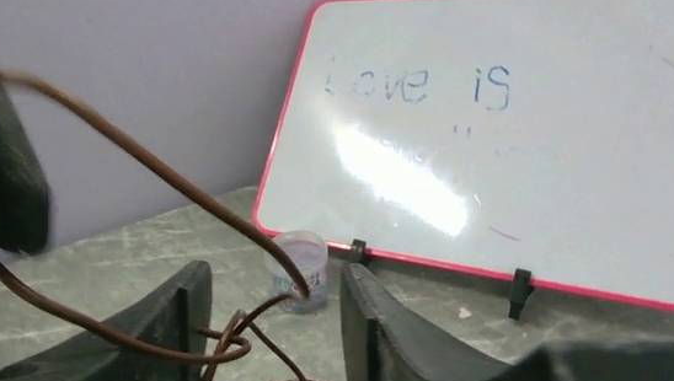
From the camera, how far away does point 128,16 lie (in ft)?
1.83

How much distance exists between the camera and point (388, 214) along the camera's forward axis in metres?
0.54

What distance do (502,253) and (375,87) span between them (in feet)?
0.73

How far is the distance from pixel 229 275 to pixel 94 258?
168 mm

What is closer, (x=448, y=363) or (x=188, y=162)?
(x=448, y=363)

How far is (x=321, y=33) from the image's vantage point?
641 mm

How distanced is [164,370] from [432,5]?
1.871ft

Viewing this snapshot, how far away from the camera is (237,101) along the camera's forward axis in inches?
26.18

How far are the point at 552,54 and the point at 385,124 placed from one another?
0.562ft

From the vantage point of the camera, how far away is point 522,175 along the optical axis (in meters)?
0.50

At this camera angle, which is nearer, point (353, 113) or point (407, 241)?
point (407, 241)

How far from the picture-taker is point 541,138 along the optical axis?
508 mm

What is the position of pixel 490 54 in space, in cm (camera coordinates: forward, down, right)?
(55.4, -13.6, 15.2)

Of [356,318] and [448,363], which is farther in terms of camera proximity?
[356,318]

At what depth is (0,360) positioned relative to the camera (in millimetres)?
462

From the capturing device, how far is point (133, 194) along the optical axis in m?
0.64

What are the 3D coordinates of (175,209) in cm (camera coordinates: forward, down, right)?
(66.6, 2.5, -20.7)

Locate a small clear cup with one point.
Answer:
[306, 267]

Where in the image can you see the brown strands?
[256,329]
